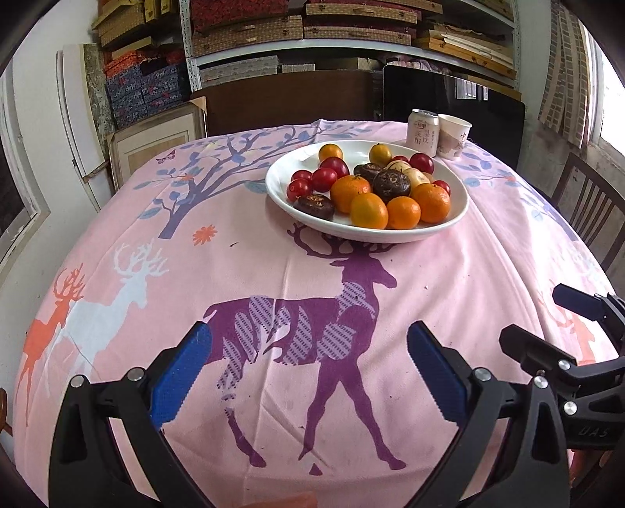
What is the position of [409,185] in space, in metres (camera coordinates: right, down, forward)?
(0.110, -0.079, 0.239)

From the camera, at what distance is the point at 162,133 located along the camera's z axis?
3.055 feet

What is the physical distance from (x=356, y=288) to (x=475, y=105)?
1321 mm

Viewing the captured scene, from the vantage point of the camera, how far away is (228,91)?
905 mm

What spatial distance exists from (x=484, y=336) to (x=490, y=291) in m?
0.052

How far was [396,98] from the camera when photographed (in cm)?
87.8

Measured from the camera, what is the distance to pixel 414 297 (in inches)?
7.40

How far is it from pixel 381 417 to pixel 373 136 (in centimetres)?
52.0

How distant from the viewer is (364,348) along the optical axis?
16.1 centimetres

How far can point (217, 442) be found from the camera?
0.114 metres

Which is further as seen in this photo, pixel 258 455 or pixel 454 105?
pixel 454 105

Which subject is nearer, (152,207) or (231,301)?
(231,301)

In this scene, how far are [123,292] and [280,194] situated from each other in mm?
212

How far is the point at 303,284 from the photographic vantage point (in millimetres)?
204

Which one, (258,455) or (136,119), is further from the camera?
(136,119)

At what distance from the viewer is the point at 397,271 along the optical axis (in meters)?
0.208

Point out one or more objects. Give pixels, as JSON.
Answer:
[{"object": "white plate", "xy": [281, 195]}]

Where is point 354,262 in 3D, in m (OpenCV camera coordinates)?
(0.041, 0.004, 0.218)
